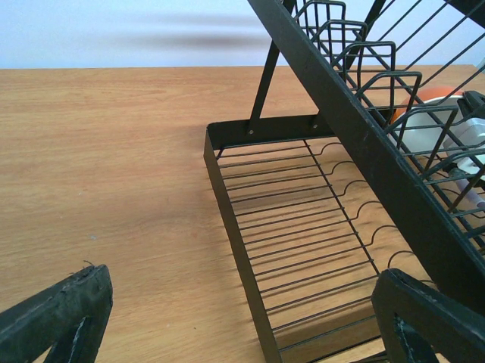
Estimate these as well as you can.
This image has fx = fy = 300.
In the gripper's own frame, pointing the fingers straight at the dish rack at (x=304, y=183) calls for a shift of 8 centimetres to the right and 12 centimetres down.
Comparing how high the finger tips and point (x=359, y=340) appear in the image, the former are higher.
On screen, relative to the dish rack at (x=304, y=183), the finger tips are lower.
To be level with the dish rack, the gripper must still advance 30 centimetres.
